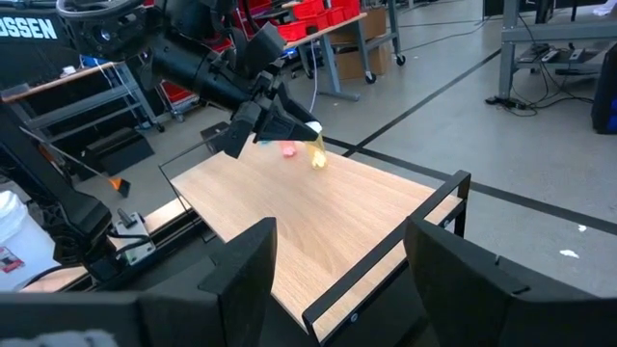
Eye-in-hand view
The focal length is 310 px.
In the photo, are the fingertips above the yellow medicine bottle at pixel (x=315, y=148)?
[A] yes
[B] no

[B] no

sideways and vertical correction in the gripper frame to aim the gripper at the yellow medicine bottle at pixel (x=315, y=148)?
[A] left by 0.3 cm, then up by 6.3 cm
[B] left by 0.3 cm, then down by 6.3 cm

[B] left by 0.3 cm, then down by 6.3 cm

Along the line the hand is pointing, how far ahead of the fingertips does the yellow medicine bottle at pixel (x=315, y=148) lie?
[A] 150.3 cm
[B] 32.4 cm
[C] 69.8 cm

[B] 32.4 cm

